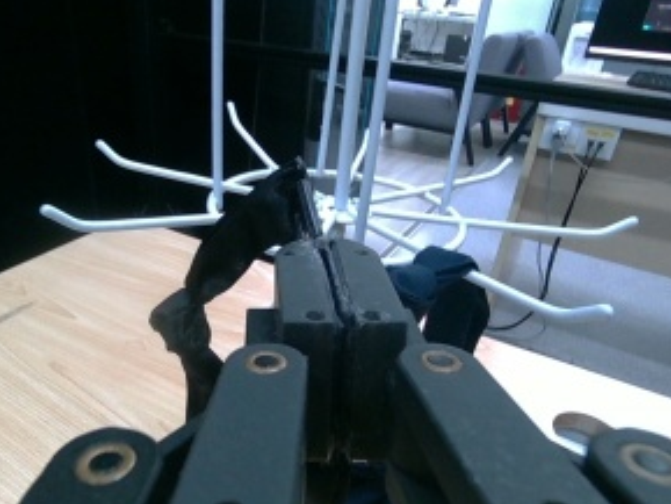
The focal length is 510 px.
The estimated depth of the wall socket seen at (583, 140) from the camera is 132.4cm.
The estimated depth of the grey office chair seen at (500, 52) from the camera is 333.4cm.
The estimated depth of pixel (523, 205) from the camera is 146.7cm.
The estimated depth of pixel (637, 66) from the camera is 168.4cm.
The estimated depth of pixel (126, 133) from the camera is 139.7cm.
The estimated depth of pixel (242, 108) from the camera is 134.6cm.
